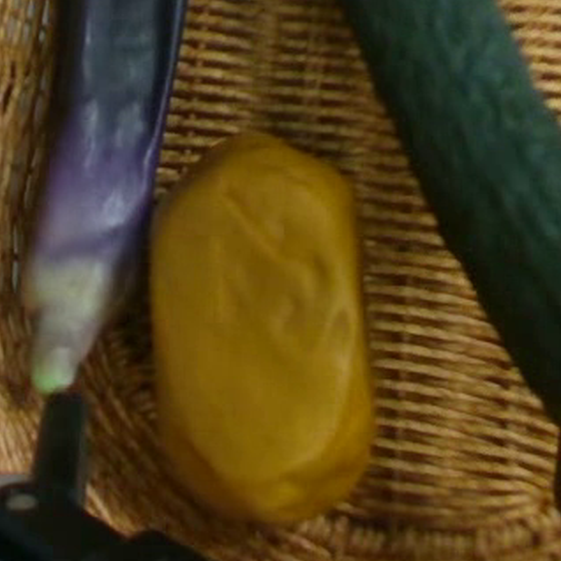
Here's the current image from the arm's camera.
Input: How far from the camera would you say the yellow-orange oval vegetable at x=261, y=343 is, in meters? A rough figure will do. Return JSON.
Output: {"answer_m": 0.24}
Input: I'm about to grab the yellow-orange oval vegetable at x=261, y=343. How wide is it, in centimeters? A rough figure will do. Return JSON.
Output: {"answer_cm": 5}
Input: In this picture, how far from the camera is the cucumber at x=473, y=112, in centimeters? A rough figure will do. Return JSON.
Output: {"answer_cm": 24}
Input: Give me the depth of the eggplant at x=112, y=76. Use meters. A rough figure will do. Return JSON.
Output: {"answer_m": 0.28}
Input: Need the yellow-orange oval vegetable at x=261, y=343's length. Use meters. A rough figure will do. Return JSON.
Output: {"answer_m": 0.10}
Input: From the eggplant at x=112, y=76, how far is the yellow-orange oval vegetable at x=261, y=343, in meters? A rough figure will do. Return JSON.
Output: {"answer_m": 0.08}
